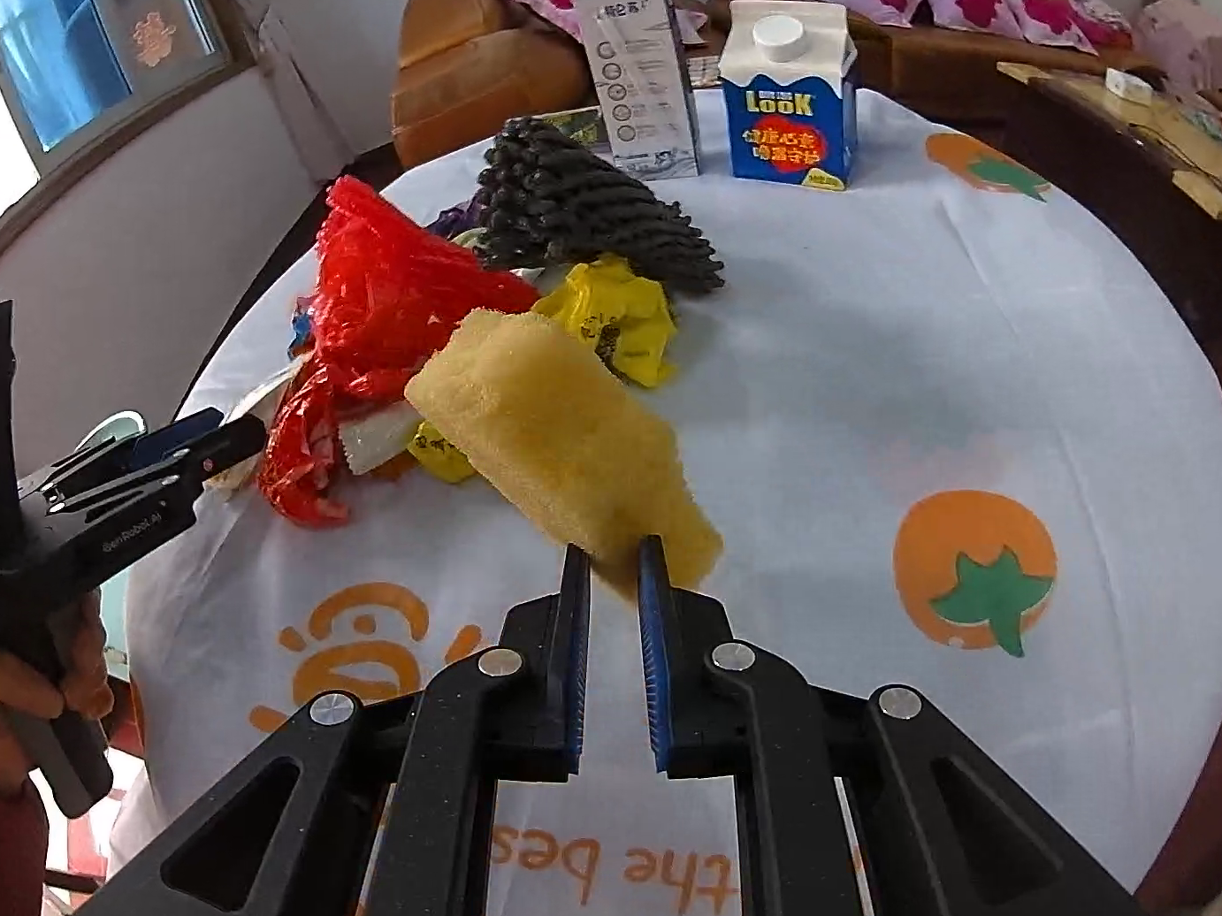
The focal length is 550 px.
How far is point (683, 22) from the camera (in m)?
1.499
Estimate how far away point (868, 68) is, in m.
1.421
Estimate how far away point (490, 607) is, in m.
0.162
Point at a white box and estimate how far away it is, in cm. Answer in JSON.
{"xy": [630, 29], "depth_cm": 25.4}
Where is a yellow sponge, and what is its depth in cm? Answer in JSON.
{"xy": [522, 396], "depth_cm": 10.7}
